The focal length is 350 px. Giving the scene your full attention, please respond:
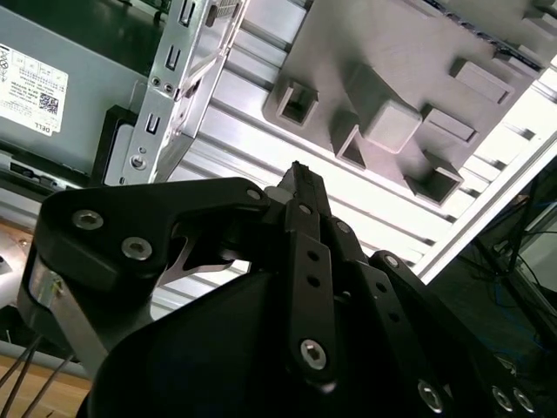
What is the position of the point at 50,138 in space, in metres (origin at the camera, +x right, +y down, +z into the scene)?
(-0.138, -0.041, 0.208)

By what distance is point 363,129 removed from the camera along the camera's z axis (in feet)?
0.714

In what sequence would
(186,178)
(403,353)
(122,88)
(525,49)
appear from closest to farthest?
1. (403,353)
2. (122,88)
3. (525,49)
4. (186,178)

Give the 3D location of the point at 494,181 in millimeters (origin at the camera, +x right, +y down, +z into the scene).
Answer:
(245, -29, 385)

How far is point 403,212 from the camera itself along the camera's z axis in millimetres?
413

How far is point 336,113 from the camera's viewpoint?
1.135 feet

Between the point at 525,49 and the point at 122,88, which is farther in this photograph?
the point at 525,49

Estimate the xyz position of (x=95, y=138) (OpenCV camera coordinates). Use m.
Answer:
(-0.110, -0.041, 0.207)

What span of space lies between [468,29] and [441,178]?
0.458ft

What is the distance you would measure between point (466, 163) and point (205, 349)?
15.27 inches

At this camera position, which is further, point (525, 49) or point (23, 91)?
point (525, 49)

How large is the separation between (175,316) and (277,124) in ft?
1.009

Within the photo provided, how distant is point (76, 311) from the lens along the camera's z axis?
70mm

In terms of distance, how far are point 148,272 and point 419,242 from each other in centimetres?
41.9

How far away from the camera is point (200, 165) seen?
1.279ft

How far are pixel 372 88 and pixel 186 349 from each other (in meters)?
0.237

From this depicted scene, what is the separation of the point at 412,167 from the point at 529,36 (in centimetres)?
15.0

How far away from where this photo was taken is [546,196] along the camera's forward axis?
1.279 meters

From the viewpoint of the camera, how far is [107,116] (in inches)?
7.42

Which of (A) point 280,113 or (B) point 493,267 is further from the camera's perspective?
(B) point 493,267

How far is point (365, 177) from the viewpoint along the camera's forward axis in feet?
1.280

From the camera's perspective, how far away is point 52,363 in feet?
2.843

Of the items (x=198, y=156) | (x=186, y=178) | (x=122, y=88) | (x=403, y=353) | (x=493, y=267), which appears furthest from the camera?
(x=493, y=267)
